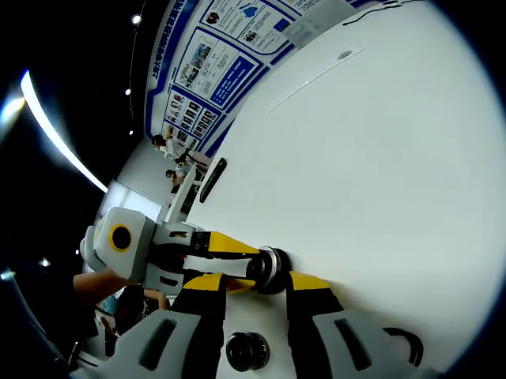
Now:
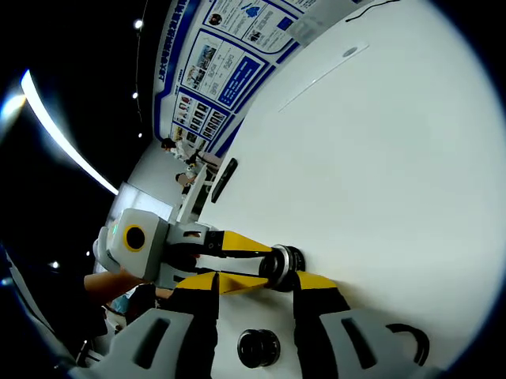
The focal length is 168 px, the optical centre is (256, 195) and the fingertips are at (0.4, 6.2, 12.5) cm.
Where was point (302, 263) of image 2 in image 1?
[289, 266]
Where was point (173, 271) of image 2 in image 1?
[159, 272]
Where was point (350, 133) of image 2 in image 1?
[342, 135]
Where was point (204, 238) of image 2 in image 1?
[190, 239]
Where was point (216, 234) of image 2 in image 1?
[202, 234]
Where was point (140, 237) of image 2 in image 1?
[126, 237]
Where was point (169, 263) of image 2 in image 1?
[155, 264]
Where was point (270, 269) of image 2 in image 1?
[258, 271]
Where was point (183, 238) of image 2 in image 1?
[170, 239]
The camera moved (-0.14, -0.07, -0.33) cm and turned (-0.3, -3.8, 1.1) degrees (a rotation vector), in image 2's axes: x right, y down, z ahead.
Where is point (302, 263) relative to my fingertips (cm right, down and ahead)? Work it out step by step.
Same point in image 1: (289, 266)
Lens distortion: small
Without the rotation = (289, 266) rotated by (0.3, 3.8, -1.1) degrees = (302, 265)
Shift in y = 265 - 263 = 2 px, too small to triangulate
Depth ≈ 12.8 cm
Right of the camera ≈ 3.9 cm
Down from the camera ≈ 5.7 cm
Offset = (right, down, depth) - fingertips = (3.9, 5.7, 12.8) - (0.4, 6.2, 12.5) = (3.5, -0.5, 0.3) cm
Between the fingers? maybe
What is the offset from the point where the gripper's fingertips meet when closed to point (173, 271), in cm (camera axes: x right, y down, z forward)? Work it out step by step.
Same point in image 1: (159, 272)
Lens distortion: too large to triangulate
Depth ≈ 14.9 cm
Right of the camera ≈ -8.8 cm
Down from the camera ≈ 8.0 cm
Offset = (right, down, depth) - fingertips = (-8.8, 8.0, 14.9) - (0.4, 6.2, 12.5) = (-9.2, 1.8, 2.4) cm
Between the fingers? no
